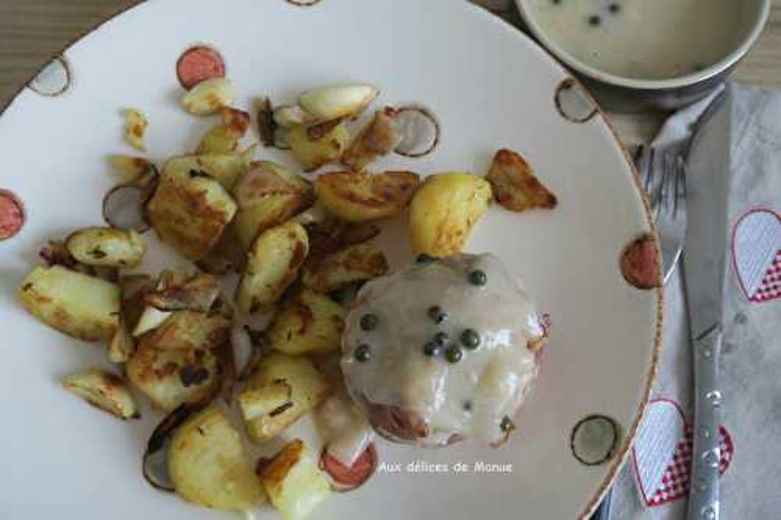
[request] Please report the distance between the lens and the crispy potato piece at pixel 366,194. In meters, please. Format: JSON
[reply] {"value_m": 0.477}
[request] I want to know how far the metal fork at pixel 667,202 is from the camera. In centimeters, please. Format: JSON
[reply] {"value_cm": 52.4}
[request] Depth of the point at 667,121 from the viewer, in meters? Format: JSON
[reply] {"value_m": 0.541}
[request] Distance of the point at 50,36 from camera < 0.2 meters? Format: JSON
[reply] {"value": false}
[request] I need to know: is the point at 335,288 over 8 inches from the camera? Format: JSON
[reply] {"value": true}
